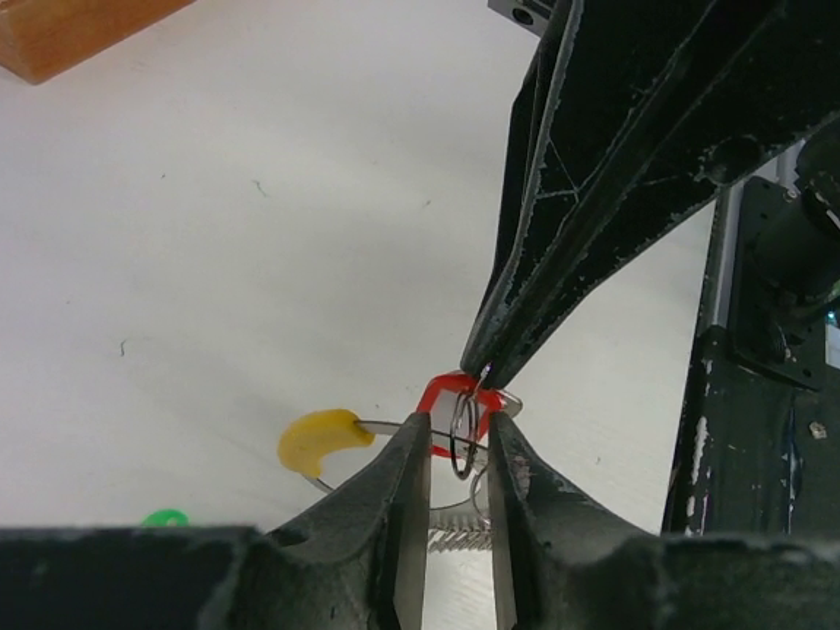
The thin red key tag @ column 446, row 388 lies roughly 1.0cm from the fingertips.
